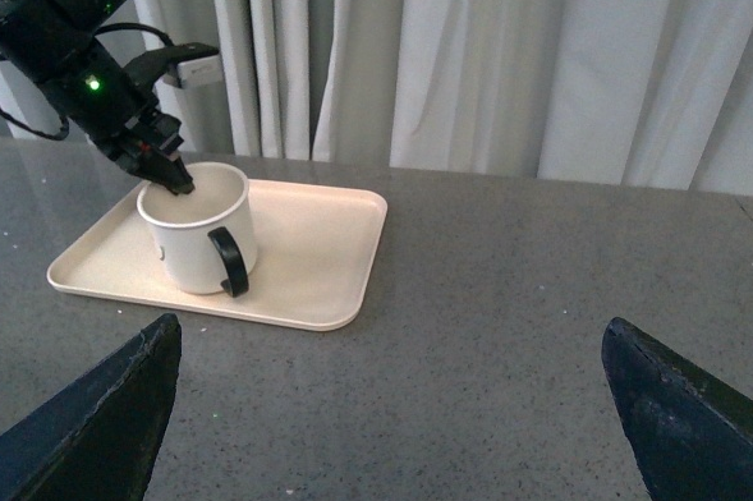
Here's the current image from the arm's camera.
### need to line the fingers up with the mug, which way, left or right?
a) left b) right
a) left

### Would the hand remain short of the mug following a 20 centimeters forward move along its axis?
a) Yes b) No
a) Yes

